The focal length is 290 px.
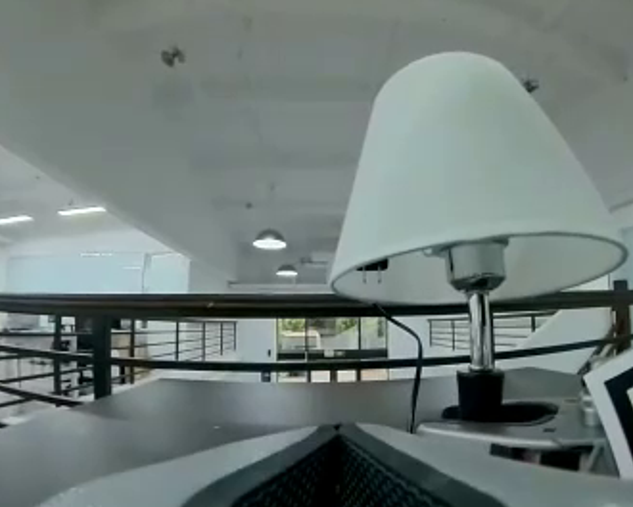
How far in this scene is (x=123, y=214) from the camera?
311.8 centimetres

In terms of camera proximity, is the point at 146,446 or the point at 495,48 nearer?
the point at 146,446

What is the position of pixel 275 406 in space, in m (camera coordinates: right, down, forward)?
(-0.094, 0.325, 0.570)

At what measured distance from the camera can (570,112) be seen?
297.7 centimetres

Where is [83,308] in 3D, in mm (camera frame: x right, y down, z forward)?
(-878, 182, 932)

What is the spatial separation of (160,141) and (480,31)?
394.8 centimetres

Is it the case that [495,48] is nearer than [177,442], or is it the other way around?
[177,442]

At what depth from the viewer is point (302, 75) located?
10.272ft

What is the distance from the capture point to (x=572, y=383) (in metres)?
0.530

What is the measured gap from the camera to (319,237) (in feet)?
23.824

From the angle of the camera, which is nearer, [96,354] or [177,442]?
[177,442]

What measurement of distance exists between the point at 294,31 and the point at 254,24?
1.296 feet

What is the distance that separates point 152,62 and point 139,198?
1.585 metres

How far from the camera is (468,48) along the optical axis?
2538mm

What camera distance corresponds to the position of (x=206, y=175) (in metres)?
4.992

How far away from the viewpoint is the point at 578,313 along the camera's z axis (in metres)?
2.339

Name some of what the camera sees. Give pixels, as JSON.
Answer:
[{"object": "thin black cord", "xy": [417, 381]}]

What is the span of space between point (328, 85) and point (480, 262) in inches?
144.74
